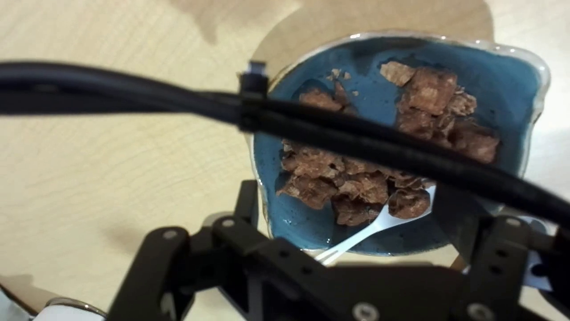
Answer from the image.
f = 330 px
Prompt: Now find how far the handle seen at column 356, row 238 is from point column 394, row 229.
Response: Just about 0.034 metres.

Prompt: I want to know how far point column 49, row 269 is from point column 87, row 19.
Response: The distance is about 0.409 metres.

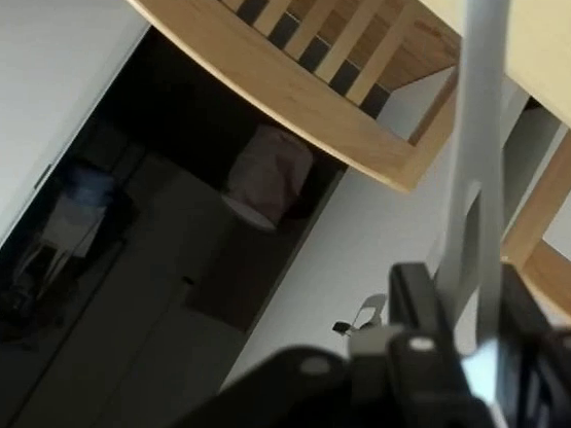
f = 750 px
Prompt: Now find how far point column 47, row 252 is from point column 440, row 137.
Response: Just about 3.089 metres.

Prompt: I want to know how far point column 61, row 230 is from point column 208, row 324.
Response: The distance is about 1.479 metres.

